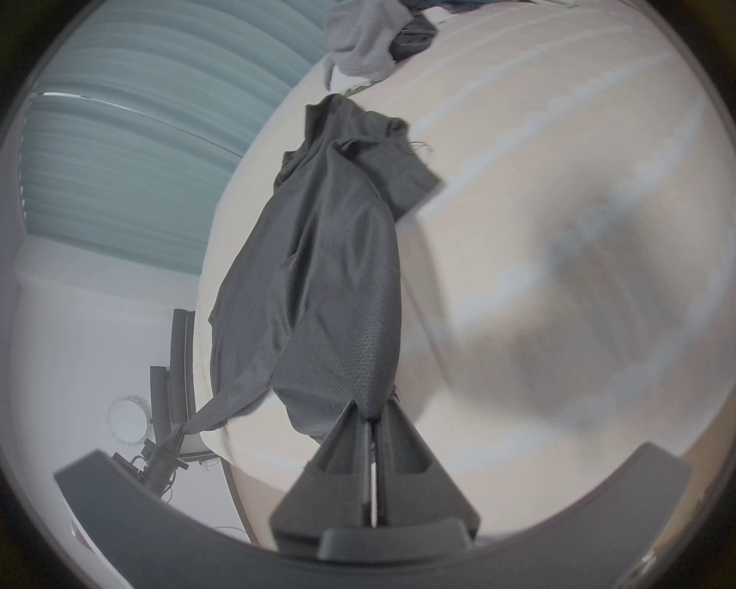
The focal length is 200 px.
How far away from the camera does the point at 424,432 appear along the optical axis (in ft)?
0.341

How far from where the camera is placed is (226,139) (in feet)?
3.131

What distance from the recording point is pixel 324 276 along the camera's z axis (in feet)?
0.511

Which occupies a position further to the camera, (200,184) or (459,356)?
(200,184)

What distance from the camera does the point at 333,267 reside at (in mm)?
150

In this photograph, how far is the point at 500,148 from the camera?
97 mm

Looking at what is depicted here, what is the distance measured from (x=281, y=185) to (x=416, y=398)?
31.2 centimetres

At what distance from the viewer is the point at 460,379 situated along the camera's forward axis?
0.098 metres

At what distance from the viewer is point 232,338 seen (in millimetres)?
301

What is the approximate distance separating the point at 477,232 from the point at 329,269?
107 mm

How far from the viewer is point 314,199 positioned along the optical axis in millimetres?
195

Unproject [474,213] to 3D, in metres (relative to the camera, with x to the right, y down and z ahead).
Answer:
(0.065, -0.050, 0.106)

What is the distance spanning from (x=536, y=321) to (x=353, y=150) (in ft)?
0.661

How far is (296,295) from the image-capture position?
17.8 centimetres

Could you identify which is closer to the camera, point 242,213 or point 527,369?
point 527,369

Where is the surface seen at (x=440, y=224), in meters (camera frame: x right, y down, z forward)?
(0.047, -0.046, 0.120)

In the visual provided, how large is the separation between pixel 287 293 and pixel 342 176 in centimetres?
11.5

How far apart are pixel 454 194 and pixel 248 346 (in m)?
0.303

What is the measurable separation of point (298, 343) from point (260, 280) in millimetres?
147

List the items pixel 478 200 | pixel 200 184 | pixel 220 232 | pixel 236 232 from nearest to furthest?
pixel 478 200 → pixel 236 232 → pixel 220 232 → pixel 200 184

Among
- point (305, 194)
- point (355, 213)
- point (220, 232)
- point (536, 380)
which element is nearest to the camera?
point (536, 380)

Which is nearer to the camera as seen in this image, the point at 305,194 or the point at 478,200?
the point at 478,200

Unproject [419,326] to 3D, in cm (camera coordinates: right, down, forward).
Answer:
(3.2, 2.0, 11.9)
